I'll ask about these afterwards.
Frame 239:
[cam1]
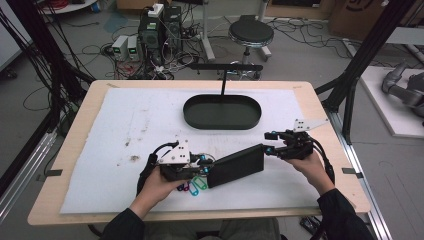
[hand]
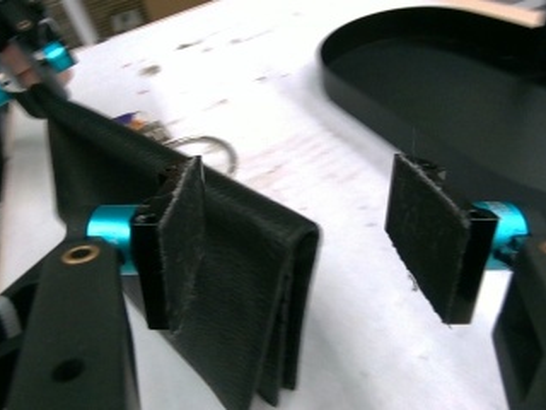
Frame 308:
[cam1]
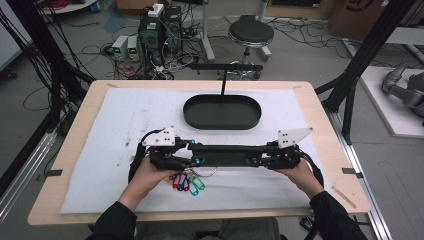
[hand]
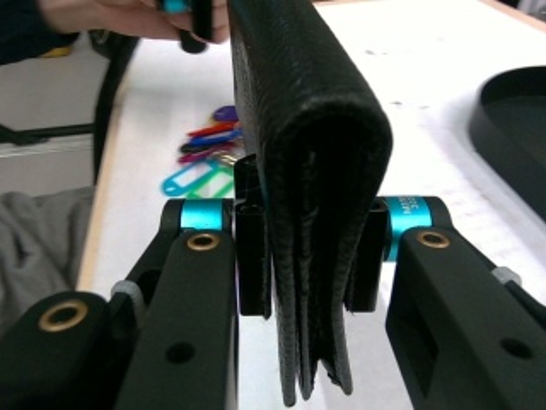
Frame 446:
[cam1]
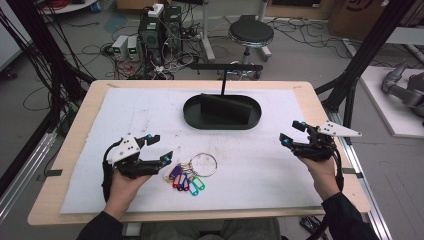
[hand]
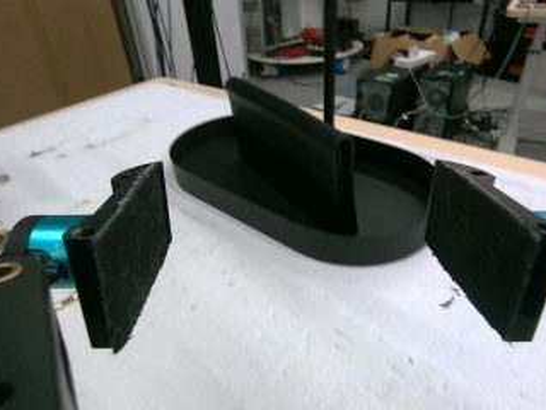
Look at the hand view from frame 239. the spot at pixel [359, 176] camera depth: 25.5 cm.
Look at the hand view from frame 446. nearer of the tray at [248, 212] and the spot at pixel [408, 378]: The spot at pixel [408, 378].
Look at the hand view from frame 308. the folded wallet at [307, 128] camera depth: 5.7 cm.
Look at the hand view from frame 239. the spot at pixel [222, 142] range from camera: 31.1 cm.
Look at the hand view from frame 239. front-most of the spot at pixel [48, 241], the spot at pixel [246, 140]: The spot at pixel [48, 241].
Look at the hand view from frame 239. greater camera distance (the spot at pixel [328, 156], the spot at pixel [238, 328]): The spot at pixel [328, 156].
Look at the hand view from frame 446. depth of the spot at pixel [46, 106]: 185.2 cm.
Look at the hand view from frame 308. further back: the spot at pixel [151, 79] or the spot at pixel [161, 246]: The spot at pixel [151, 79].
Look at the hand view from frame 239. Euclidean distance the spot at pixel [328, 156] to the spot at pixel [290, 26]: 27.6 cm.
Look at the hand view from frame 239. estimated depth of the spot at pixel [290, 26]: 47.3 cm.
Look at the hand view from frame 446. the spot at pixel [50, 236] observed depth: 7.9 cm.
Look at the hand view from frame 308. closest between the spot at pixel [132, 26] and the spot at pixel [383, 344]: The spot at pixel [383, 344].
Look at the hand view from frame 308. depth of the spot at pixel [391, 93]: 36.4 cm.
